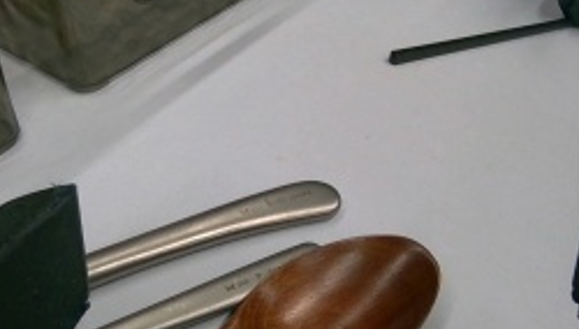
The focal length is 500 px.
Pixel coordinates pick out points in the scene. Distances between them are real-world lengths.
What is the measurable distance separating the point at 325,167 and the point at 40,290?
0.15m

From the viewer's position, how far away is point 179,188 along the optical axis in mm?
195

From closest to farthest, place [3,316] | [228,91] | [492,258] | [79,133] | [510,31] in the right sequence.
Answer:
1. [3,316]
2. [492,258]
3. [79,133]
4. [228,91]
5. [510,31]

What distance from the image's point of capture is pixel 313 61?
26.9 cm

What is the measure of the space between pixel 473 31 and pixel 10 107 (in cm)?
25.9

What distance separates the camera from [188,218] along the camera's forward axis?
18.1 centimetres

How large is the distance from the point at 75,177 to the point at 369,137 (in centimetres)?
12.6

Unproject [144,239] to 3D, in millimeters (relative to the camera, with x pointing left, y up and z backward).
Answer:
(50, -26, -172)

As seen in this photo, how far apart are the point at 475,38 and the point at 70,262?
277mm

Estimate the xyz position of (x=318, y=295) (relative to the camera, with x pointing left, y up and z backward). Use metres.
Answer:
(-0.008, -0.039, -0.148)

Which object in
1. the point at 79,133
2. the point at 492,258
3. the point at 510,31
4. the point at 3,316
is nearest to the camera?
the point at 3,316

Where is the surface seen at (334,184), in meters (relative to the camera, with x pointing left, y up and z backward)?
(-0.018, -0.008, -0.207)

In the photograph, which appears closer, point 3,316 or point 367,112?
point 3,316

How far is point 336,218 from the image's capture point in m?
0.19

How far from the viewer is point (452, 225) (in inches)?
7.83

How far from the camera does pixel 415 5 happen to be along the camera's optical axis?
0.33 m

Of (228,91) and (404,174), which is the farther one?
(228,91)

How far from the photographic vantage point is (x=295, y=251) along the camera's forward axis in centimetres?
17.8

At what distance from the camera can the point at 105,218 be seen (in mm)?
181

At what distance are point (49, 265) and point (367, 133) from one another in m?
0.18

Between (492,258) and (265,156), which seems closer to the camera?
(492,258)

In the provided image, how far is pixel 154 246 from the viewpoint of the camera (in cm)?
17.0

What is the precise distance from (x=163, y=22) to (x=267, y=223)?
125mm
